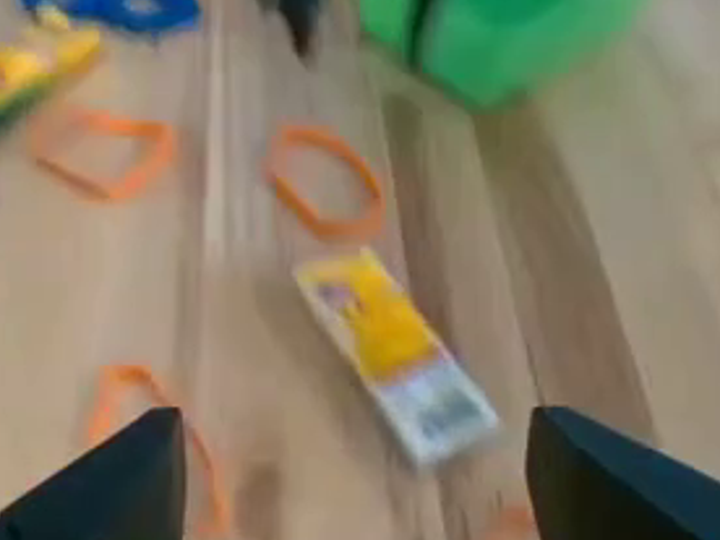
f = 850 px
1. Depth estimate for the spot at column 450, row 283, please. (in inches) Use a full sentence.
The spot at column 450, row 283 lies at roughly 14.4in from the camera.
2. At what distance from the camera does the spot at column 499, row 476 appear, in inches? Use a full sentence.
The spot at column 499, row 476 is at a depth of 12.3in.
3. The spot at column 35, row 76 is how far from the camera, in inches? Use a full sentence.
As far as I can tell, the spot at column 35, row 76 is 15.8in from the camera.
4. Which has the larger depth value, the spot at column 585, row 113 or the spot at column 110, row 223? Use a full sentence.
In this photo, of the spot at column 585, row 113 and the spot at column 110, row 223, the more distant one is the spot at column 585, row 113.
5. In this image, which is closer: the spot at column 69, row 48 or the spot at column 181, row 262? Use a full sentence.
In this photo, of the spot at column 69, row 48 and the spot at column 181, row 262, the one closer to the camera is the spot at column 181, row 262.
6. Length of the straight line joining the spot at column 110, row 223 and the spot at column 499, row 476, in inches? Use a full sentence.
Measured point to point, the spot at column 110, row 223 and the spot at column 499, row 476 are 7.7in apart.
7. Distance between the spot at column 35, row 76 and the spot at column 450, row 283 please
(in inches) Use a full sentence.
The spot at column 35, row 76 and the spot at column 450, row 283 sit about 8.8in from each other.
